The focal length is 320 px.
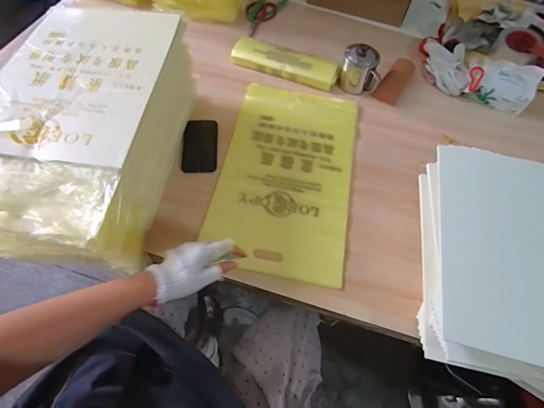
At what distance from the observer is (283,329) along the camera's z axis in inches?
25.37

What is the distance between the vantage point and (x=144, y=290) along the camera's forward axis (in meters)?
0.446

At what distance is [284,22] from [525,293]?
1020 millimetres

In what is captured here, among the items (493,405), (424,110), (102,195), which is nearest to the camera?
(102,195)

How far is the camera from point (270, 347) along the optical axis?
60.8 centimetres

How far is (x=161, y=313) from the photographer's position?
2.079ft

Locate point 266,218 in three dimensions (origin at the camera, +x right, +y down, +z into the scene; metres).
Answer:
(-0.012, 0.031, 0.686)

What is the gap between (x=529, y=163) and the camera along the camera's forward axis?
2.097ft

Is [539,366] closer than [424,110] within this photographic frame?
Yes

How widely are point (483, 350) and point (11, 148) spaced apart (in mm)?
758

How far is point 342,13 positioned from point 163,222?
0.957 metres

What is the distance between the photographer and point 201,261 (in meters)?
0.484

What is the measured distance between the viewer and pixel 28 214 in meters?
0.440

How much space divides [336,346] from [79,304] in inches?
50.07

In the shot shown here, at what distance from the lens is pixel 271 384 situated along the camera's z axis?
53.9cm

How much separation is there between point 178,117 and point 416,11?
1002mm

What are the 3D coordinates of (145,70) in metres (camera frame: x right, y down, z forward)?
(-0.229, -0.241, 0.578)

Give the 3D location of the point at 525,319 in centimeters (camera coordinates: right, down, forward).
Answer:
(40.4, 18.5, 51.2)

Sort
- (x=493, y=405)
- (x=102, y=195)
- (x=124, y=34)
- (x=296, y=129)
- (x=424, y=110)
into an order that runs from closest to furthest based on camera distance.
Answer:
(x=102, y=195), (x=124, y=34), (x=296, y=129), (x=424, y=110), (x=493, y=405)

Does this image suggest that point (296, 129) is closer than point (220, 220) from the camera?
No

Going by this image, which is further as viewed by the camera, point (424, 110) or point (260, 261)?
point (424, 110)

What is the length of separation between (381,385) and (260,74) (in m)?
1.358

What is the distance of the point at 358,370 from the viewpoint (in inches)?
55.62
